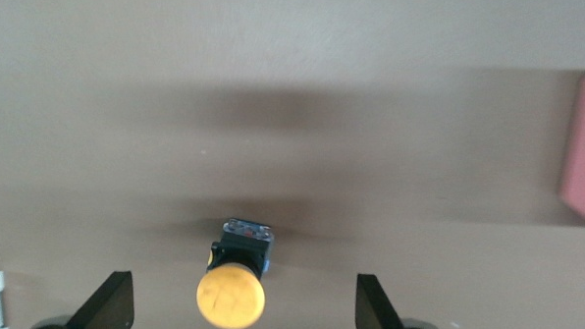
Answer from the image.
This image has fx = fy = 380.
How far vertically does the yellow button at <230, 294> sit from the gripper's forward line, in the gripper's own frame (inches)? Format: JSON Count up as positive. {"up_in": -1.1}
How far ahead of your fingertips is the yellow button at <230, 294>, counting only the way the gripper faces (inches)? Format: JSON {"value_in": 1.8}
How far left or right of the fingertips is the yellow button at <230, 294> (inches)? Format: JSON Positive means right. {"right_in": -0.5}
